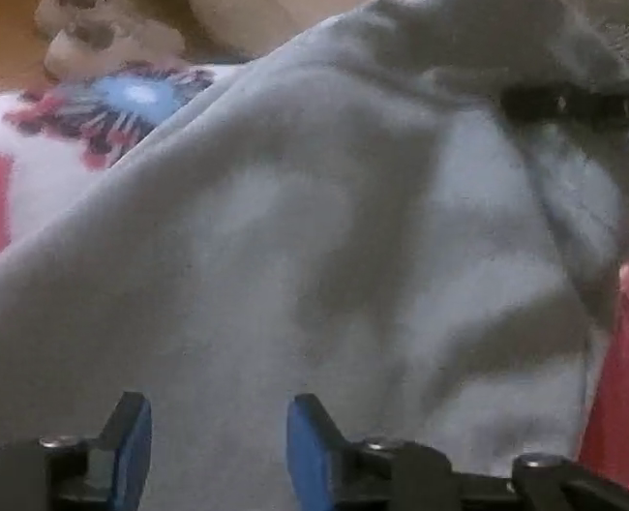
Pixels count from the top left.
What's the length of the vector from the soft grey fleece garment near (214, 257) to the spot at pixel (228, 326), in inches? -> ~1.0 inches
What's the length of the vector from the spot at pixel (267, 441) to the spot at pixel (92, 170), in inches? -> ~5.1 inches
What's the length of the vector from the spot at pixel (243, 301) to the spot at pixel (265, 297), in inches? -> ~0.3 inches
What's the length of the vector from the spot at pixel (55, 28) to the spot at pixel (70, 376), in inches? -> ~37.3 inches
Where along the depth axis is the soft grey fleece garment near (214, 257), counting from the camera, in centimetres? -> 24.2 centimetres from the camera.
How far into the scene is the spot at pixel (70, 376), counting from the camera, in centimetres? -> Close to 19.2 centimetres.
